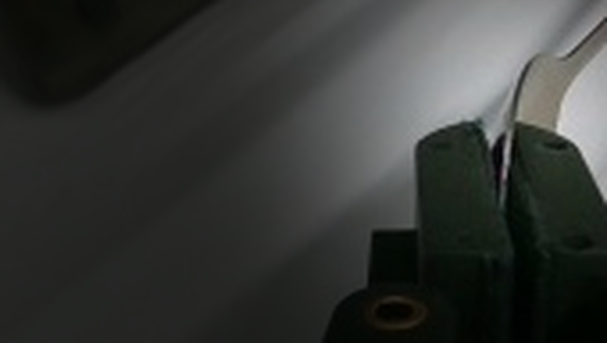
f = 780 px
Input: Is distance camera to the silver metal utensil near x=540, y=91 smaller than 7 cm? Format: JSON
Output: {"answer": false}
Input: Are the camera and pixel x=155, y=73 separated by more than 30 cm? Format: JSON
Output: {"answer": false}
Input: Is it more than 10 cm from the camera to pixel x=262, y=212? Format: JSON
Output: {"answer": true}
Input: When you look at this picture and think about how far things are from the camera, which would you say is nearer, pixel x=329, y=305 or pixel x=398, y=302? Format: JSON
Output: {"answer": "pixel x=398, y=302"}
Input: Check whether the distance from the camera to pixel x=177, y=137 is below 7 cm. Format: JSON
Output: {"answer": false}
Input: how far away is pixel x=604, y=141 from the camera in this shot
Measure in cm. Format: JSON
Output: {"answer_cm": 15.2}
